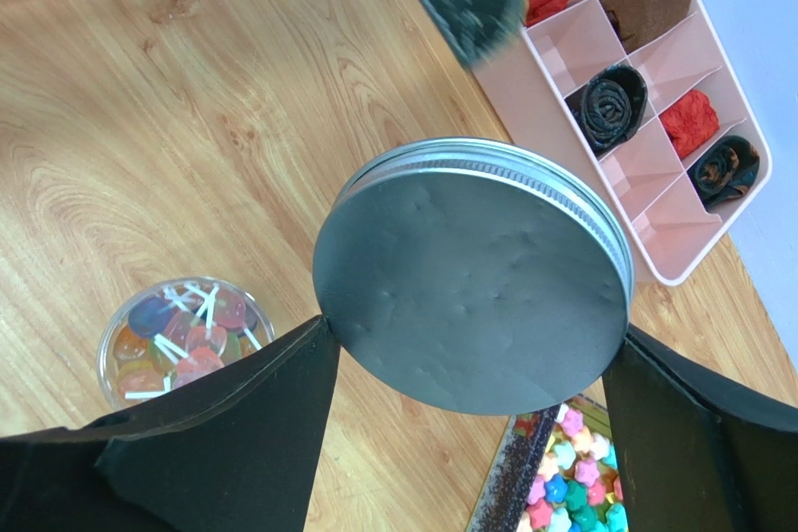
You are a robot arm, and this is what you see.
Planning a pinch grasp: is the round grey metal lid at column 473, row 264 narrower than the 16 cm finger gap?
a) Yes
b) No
a) Yes
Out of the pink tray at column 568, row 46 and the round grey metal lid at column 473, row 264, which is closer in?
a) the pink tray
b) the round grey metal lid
b) the round grey metal lid
